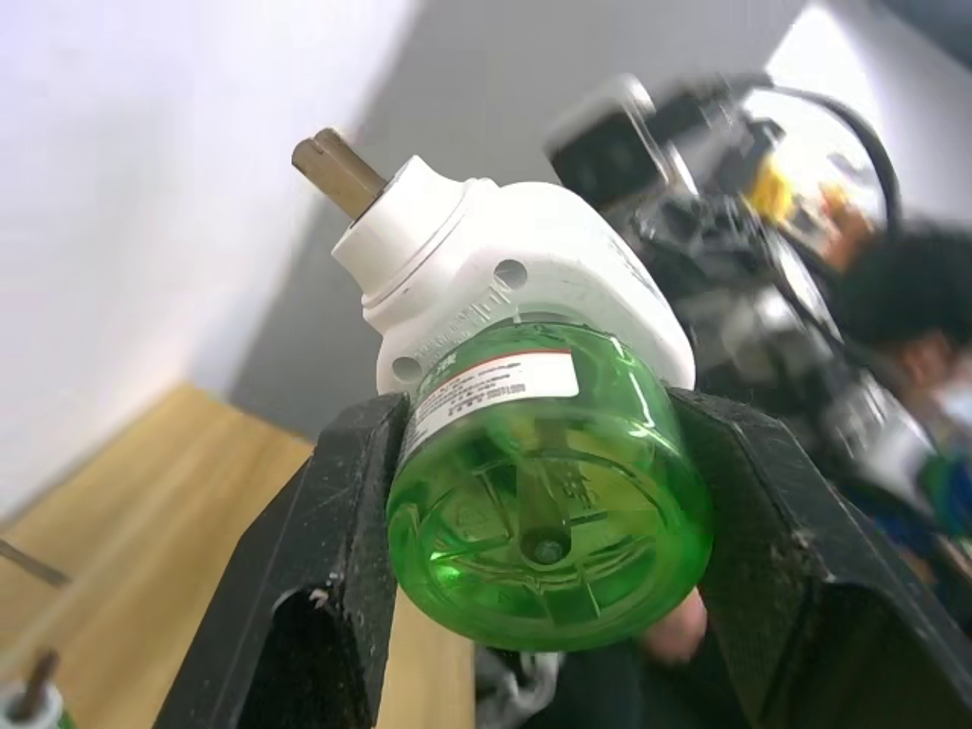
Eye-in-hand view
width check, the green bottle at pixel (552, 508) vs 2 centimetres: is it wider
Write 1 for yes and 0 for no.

1

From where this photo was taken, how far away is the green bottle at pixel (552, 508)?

around 7.5 centimetres

